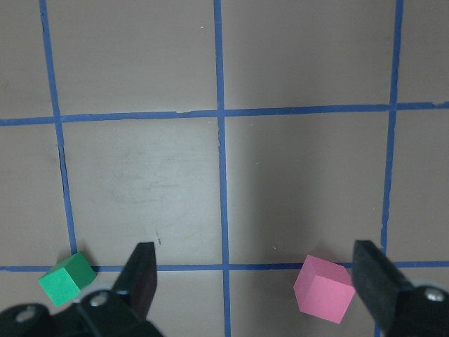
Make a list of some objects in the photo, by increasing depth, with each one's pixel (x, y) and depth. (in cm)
1. pink cube: [323, 289], 44.5 cm
2. green cube: [62, 283], 47.0 cm

